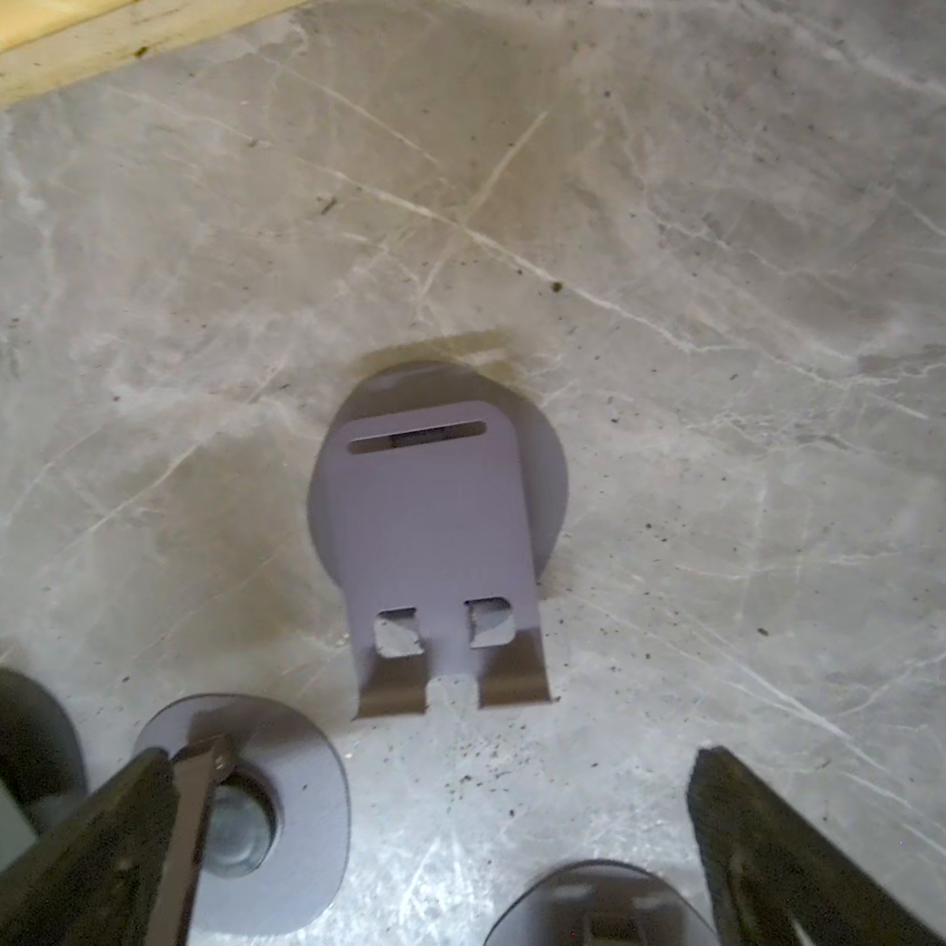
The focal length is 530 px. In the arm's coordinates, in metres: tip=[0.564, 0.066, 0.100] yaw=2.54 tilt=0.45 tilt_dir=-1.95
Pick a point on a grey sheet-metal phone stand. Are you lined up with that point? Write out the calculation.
Grey sheet-metal phone stand: at (419, 497)
Where the gripper would land: (449, 645)
Error right in the picture ≈ -0.010 m
Error up in the picture ≈ 0.043 m
Picture right, in the arm's axes = (cos(yaw), sin(yaw)) = (cos(2.54), sin(2.54)) = (-0.824, 0.566)
Picture up, in the arm's axes = (-sin(yaw), cos(yaw)) = (-0.566, -0.824)
Move = error right × picture right + error up × picture up = -0.010 × (-0.824, 0.566) + 0.043 × (-0.566, -0.824) = (-0.016, -0.041) m
Target = tip + move = (0.564, 0.066) + (-0.016, -0.041) = (0.548, 0.025) m
Length of the move = √((-0.016)² + (-0.041)²) = 0.044 m
Lined up (within 0.02 m)? 0.044 ≥ 0.02, so no
